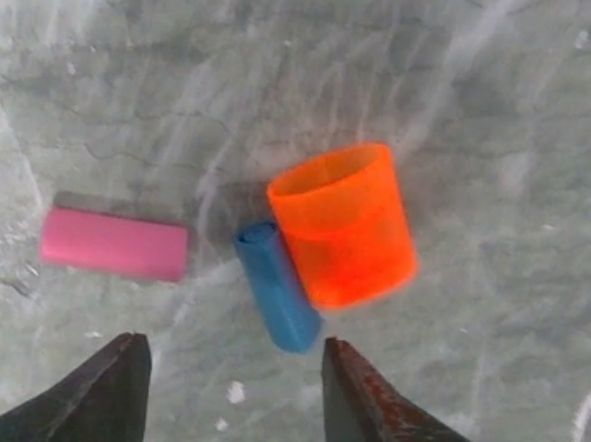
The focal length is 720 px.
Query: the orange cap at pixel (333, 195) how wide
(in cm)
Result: 2.6 cm.
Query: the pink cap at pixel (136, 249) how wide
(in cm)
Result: 1.2 cm.
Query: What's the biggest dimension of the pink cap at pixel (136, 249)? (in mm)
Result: 31 mm.
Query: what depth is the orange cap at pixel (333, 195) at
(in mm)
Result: 146 mm.
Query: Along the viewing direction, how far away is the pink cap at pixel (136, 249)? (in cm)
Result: 15.4 cm.
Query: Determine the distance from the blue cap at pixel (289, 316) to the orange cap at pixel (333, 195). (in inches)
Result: 1.2 in.
